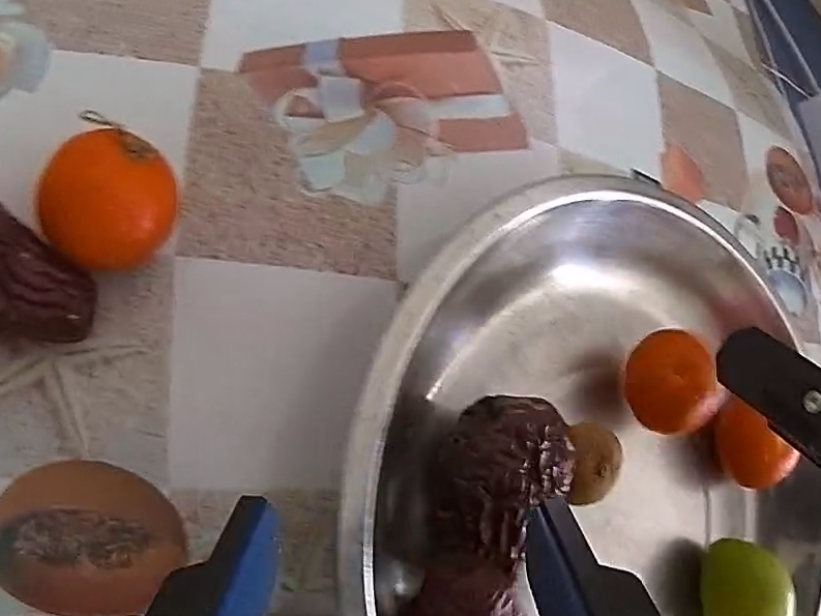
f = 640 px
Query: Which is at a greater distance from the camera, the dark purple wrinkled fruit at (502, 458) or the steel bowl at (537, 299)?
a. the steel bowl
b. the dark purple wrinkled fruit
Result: a
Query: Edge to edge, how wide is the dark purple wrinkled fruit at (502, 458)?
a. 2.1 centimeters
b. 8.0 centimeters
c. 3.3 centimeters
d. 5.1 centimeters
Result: c
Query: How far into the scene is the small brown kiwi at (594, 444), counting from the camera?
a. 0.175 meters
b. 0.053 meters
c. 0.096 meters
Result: a
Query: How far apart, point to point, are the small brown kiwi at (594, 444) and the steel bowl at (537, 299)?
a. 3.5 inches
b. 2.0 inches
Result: b
